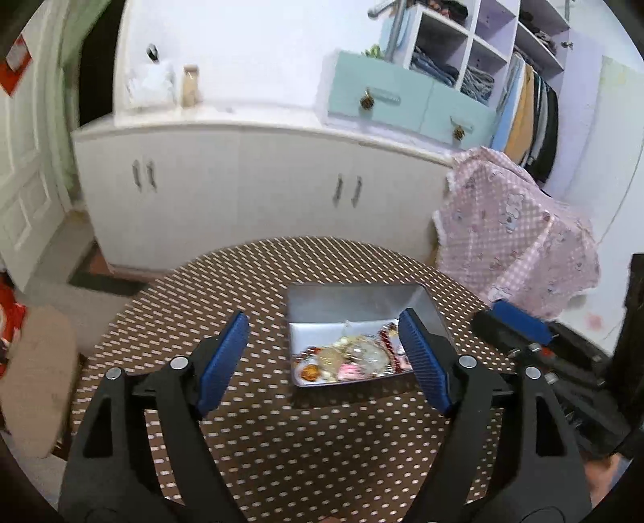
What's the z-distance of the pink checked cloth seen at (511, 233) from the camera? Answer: 63.1 centimetres
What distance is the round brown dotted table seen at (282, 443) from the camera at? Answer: 15.7 centimetres
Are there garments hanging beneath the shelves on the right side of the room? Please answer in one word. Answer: Yes
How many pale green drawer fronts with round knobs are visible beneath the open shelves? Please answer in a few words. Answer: Two drawer fronts.
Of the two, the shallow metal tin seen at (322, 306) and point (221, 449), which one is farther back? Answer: the shallow metal tin seen at (322, 306)
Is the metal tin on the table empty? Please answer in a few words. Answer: No, it holds jewellery-like items.
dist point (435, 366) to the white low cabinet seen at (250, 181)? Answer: 82.2 centimetres
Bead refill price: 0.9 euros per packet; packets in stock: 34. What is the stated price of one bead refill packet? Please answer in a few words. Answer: 0.9 euros
